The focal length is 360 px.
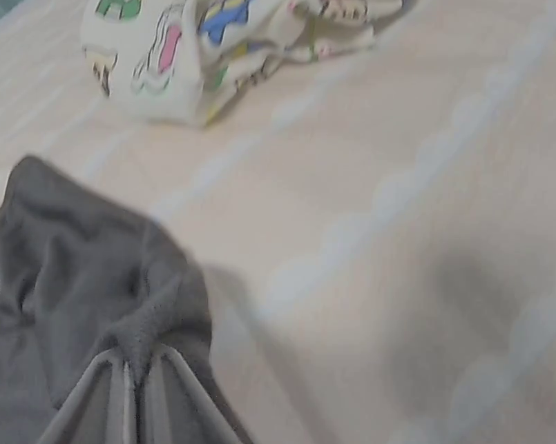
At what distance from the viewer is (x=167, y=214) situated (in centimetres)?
18.8

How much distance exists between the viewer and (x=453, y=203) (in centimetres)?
15.7

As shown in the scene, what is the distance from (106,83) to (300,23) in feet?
0.431

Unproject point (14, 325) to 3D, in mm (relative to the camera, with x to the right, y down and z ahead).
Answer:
(-138, 64, 160)

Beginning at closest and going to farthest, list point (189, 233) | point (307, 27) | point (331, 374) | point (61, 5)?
point (331, 374) < point (189, 233) < point (307, 27) < point (61, 5)

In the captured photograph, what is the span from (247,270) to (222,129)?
9.1 cm

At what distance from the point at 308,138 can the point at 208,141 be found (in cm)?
5.8

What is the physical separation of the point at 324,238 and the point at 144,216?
9.7 cm

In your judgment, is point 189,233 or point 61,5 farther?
point 61,5

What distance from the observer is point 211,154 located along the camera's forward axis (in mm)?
203

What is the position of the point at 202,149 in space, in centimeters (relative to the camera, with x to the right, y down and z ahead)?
(-4.3, -4.2, 20.6)

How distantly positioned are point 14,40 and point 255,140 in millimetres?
608

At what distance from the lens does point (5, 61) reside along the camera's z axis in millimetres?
426

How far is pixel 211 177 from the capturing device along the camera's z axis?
0.194 metres

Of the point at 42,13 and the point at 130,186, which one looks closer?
the point at 130,186

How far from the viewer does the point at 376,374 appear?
13.4 cm

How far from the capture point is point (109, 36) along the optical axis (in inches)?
7.87

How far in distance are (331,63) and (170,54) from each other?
3.86 inches

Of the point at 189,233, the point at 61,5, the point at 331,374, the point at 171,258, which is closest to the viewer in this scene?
the point at 331,374

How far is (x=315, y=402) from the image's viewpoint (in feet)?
0.436

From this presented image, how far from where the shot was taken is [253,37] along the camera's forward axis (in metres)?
0.188

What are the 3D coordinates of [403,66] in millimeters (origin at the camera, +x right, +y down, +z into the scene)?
(75, -83, 199)

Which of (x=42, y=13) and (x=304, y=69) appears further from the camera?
(x=42, y=13)
